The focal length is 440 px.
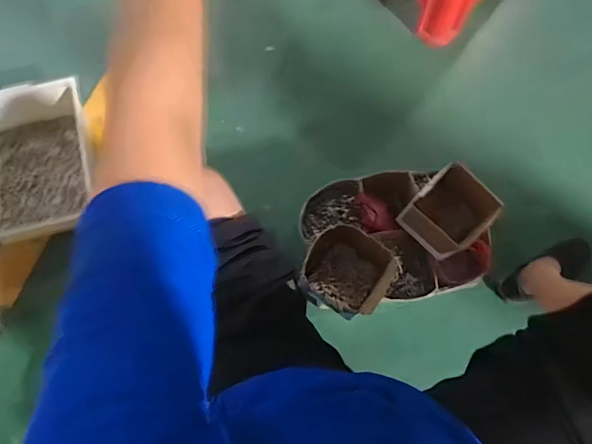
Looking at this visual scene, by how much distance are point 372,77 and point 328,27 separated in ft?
0.679

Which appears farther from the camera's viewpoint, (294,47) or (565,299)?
(294,47)

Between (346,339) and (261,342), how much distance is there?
332mm

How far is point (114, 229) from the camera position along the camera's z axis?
0.727 ft

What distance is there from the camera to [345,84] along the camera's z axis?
1471mm

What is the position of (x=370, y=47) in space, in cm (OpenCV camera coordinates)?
(23.2, -54.4, 137.6)

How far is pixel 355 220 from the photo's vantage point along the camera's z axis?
38.82 inches

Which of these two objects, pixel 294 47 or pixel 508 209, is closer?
pixel 508 209

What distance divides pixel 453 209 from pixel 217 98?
3.122 feet

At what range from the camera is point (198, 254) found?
24.0 centimetres

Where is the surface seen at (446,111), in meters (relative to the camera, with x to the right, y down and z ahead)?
(0.458, -0.337, 1.338)

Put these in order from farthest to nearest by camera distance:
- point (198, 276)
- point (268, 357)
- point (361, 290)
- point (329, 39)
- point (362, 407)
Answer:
point (329, 39) → point (361, 290) → point (268, 357) → point (362, 407) → point (198, 276)

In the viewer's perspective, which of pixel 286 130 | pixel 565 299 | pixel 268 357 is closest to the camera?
pixel 268 357

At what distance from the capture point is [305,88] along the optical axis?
1526mm

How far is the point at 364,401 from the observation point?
1.427 ft

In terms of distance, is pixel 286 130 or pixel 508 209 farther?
pixel 508 209

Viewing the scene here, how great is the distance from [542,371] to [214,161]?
2.340ft

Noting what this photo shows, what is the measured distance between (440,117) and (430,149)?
0.355 ft

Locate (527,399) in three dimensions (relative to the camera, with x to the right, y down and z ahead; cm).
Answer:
(29.9, 22.8, 56.0)

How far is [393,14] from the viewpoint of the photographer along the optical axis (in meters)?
1.297

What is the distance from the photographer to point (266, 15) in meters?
1.437

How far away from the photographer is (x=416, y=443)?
36.1 centimetres

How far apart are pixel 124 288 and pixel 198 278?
41 mm
